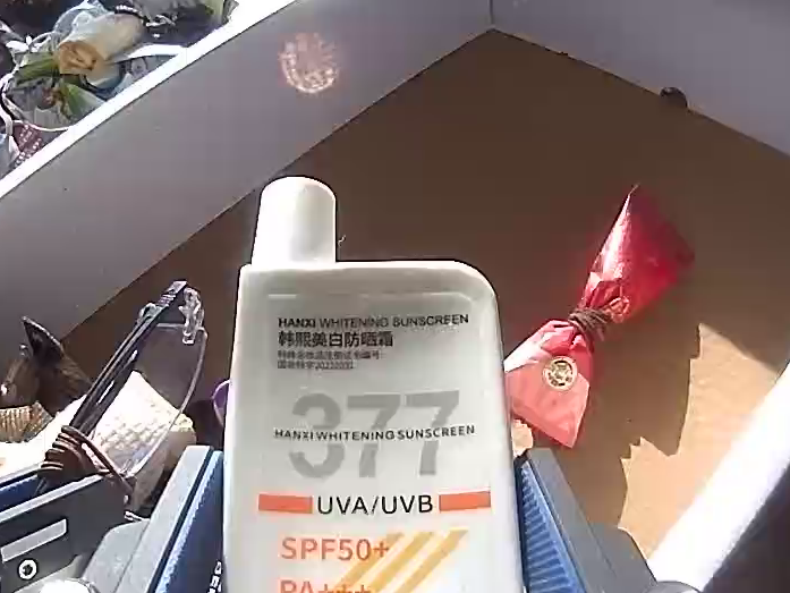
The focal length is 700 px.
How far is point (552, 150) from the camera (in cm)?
36.3
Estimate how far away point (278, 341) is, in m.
0.116
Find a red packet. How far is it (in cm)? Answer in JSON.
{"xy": [643, 256], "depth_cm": 27.5}
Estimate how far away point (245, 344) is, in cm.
11.6
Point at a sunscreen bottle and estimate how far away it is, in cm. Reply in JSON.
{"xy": [372, 527], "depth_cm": 10.2}
